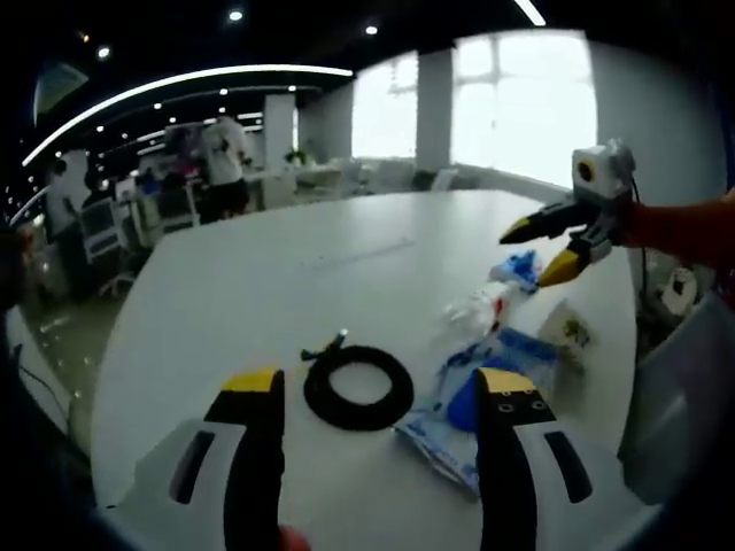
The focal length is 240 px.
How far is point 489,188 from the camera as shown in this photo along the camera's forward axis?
7.980 feet

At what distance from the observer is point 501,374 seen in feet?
0.31

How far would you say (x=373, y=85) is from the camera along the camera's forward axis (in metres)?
3.40

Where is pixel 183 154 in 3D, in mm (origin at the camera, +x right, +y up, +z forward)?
(-2350, 1396, 1992)

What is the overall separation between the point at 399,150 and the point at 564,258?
12.335ft

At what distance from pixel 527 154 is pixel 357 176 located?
1.95 meters

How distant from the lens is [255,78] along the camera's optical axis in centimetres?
335.5

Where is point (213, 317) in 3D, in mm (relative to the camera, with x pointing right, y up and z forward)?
(-260, -75, 317)

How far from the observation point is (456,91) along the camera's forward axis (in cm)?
233.3

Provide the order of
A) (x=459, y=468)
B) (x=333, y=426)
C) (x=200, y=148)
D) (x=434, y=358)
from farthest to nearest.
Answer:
(x=200, y=148), (x=434, y=358), (x=333, y=426), (x=459, y=468)

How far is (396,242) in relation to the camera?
615 millimetres

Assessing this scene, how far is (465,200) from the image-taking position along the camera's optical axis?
1.26 meters

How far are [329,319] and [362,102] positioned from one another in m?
4.68

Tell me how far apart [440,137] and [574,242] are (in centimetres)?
311.9

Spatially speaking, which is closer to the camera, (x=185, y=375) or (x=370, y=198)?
(x=185, y=375)

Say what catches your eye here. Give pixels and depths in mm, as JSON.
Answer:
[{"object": "white table", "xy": [300, 276], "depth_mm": 445}]

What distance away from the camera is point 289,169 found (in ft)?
9.76

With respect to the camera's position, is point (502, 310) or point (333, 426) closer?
point (333, 426)
